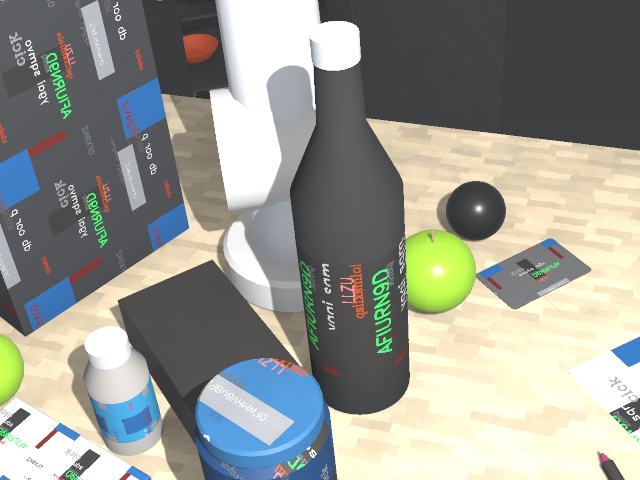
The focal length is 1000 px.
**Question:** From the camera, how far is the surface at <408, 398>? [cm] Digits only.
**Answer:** 76.8

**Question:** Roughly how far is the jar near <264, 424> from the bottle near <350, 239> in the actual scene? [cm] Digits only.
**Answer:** 13.6

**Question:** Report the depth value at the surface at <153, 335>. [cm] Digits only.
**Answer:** 77.3

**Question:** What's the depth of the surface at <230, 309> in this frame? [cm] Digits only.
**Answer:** 78.8

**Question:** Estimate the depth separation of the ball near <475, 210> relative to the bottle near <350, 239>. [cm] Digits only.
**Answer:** 21.9

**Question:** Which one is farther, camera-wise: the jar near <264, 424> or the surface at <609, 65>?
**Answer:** surface at <609, 65>

